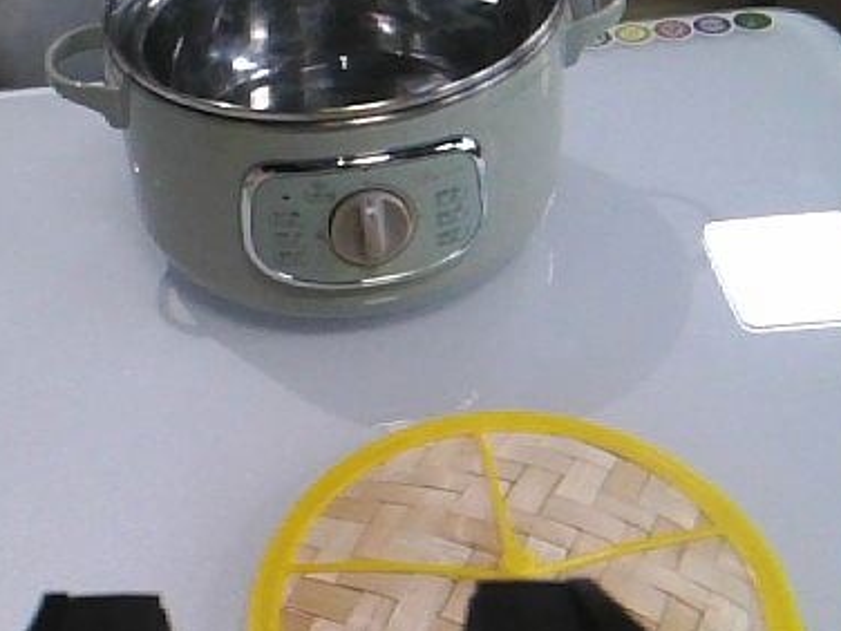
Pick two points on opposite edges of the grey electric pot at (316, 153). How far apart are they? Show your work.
Physical size ≈ 25.3 cm
Edge pixels: (105, 7), (553, 177)
Size in pixels = sqrt((553 - 105)^2 + (177 - 7)^2) = 479 px
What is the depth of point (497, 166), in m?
0.544
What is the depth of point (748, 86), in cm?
73.9
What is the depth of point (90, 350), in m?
0.614
